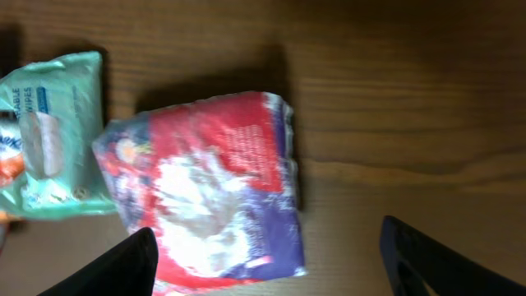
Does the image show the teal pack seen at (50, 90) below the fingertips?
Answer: No
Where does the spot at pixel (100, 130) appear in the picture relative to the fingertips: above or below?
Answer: Above
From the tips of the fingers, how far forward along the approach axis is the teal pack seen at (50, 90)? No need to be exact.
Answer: Around 10 centimeters
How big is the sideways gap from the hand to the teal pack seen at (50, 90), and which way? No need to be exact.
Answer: Left: 14 centimeters
